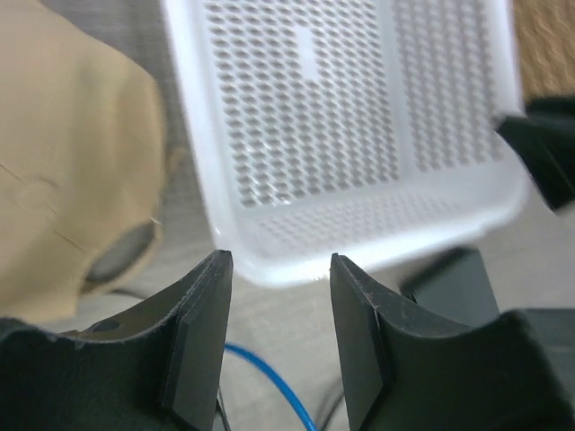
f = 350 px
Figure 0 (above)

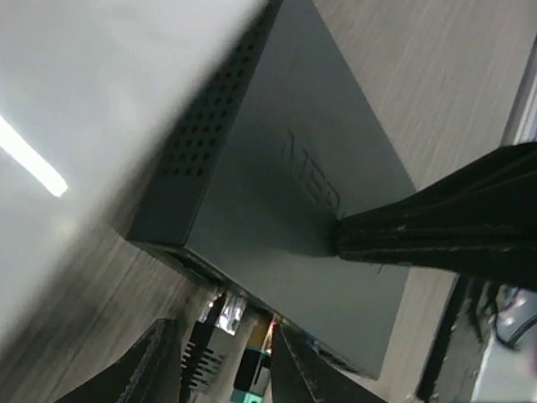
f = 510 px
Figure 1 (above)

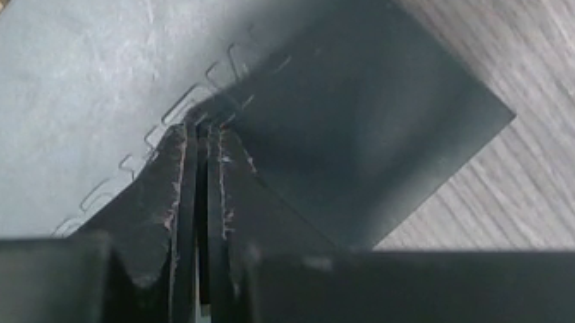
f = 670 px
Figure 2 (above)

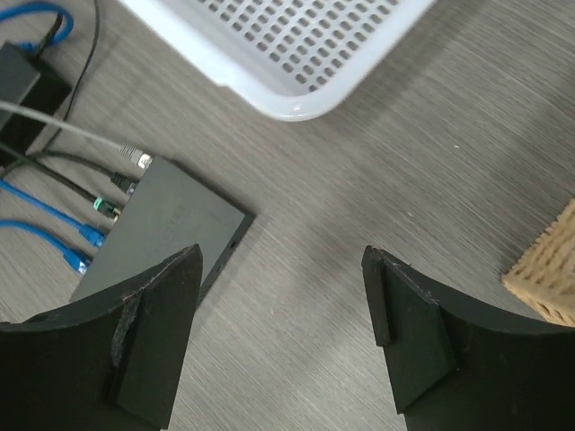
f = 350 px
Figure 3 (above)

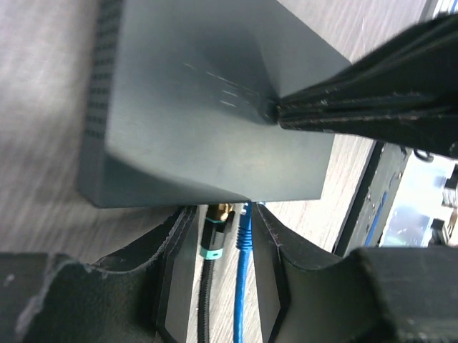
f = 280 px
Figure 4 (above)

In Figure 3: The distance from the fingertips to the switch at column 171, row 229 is 17.7 cm.
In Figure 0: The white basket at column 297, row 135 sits 18.6 cm from the gripper's fingertips.
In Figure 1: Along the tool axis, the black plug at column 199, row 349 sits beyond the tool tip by 0.6 cm.
